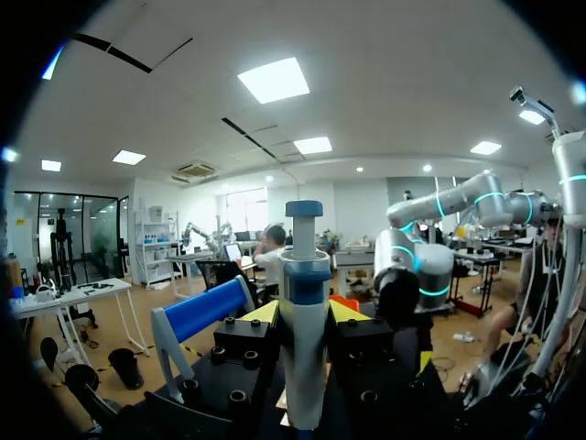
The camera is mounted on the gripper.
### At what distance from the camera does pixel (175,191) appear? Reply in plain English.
The depth is 14.9 ft.

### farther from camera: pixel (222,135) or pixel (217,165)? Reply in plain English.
Pixel (217,165).

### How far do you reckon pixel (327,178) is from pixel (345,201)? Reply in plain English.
Roughly 2.7 ft.

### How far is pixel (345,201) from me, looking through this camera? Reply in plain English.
About 17.6 ft from the camera.

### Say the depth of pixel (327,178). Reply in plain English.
It's roughly 17.4 ft from the lens.

